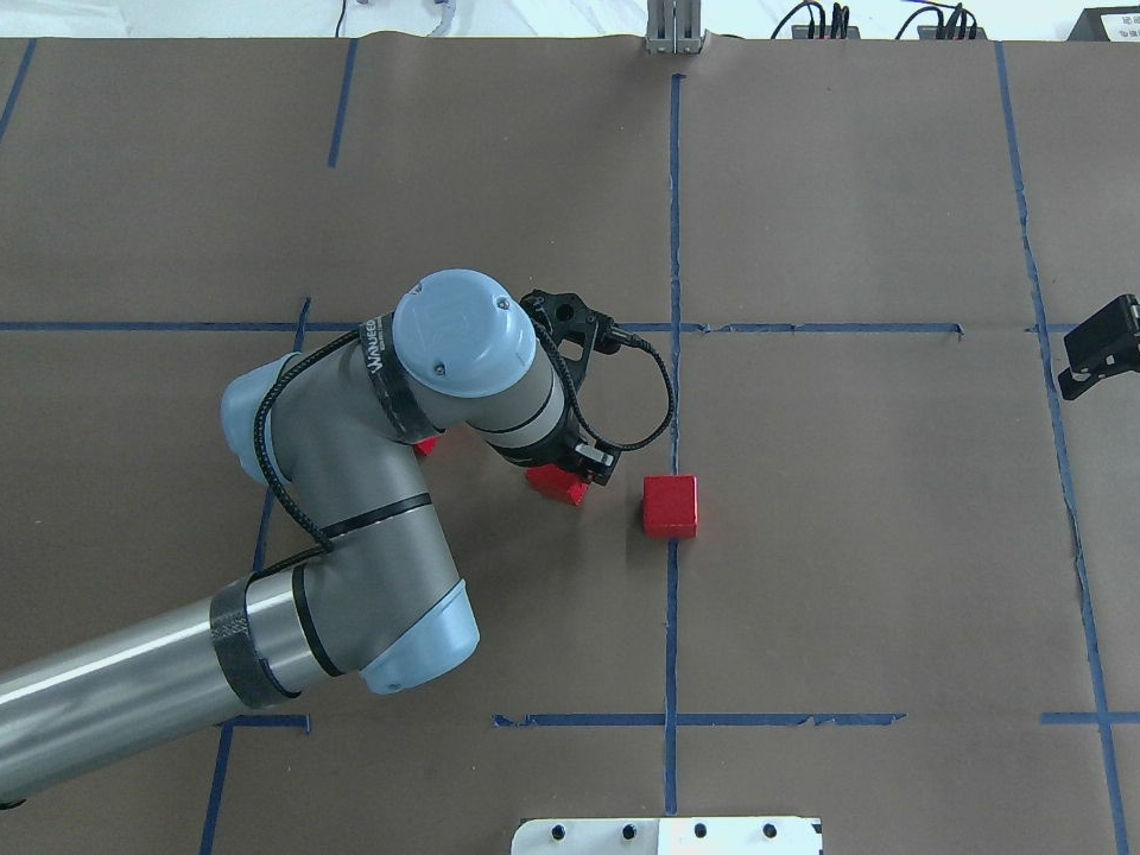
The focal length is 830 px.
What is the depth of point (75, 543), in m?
0.81
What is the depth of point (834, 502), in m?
0.83
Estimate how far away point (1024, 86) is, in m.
1.02
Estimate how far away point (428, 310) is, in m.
0.49
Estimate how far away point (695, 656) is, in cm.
77.4
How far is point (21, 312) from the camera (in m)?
0.90
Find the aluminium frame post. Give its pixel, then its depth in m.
(673, 26), 0.990 m
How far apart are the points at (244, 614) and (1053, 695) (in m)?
0.67
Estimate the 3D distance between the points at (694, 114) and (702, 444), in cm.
41.7
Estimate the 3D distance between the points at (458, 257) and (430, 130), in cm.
18.0
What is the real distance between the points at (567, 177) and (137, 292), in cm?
48.4
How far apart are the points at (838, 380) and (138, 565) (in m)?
0.71
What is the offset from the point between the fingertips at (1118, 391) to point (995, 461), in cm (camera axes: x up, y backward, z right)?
-6.2, -21.9, -1.3
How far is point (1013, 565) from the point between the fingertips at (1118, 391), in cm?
24.4
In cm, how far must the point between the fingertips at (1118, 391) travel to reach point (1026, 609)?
26.1
